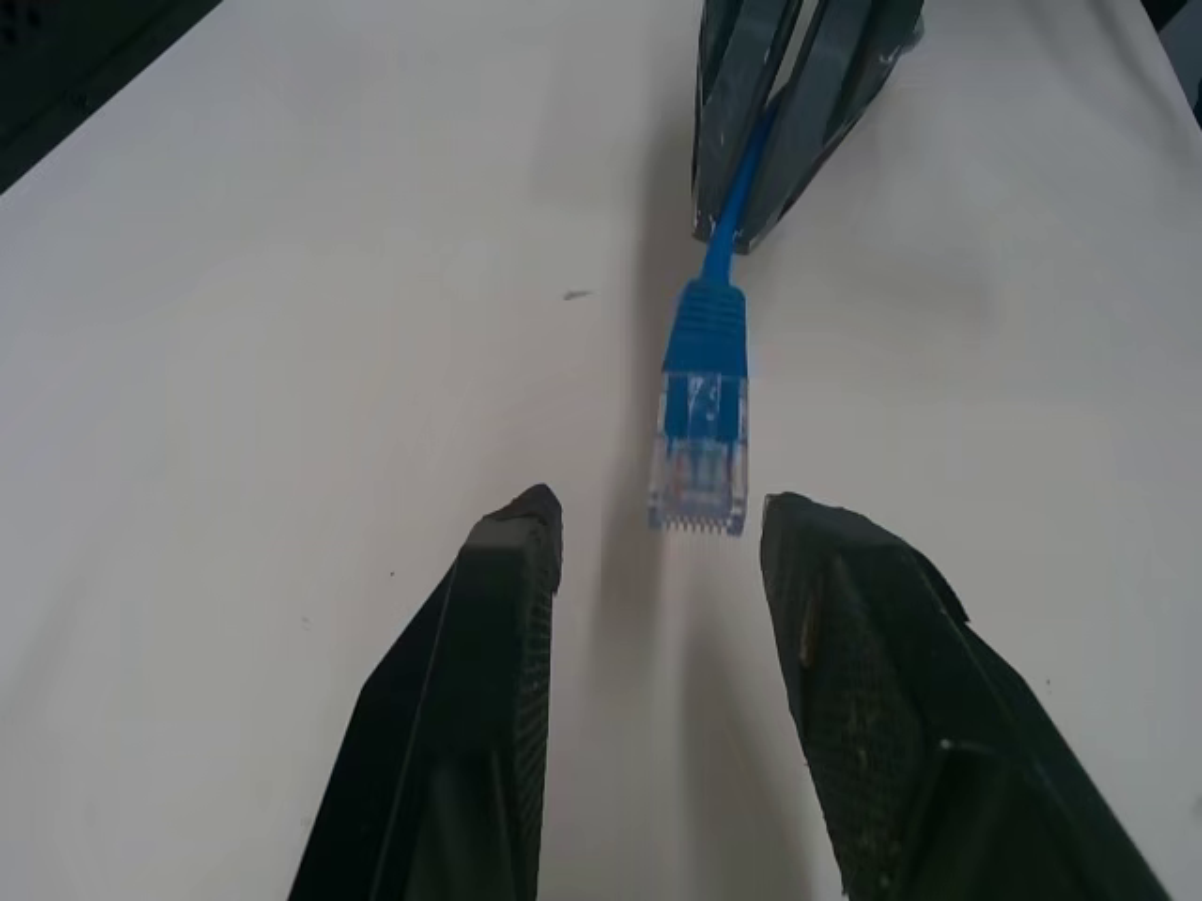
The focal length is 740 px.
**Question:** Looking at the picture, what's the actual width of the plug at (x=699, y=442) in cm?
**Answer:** 1

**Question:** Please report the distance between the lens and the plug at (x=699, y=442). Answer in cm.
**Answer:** 10

